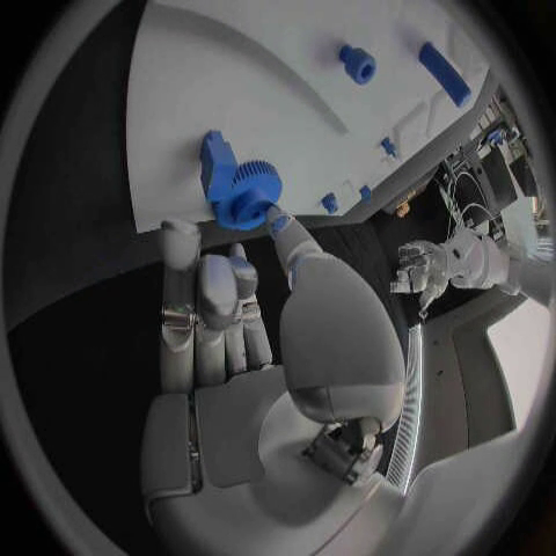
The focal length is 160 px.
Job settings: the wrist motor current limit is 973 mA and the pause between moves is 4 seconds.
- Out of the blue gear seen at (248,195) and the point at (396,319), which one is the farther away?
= point at (396,319)
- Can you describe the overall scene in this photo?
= A fisheye view shows a pale robotic hand with its fingers near some blue parts on a white surface. Several other blue pieces are spread over the same surface. Another robotic hand is visible off to the right against a dark background.
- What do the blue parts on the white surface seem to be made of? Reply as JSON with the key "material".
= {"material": "plastic"}
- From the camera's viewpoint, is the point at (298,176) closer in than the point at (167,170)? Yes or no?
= no
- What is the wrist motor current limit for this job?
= The wrist motor current limit is 973 mA.
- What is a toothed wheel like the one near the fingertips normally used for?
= Transmitting rotation between moving parts
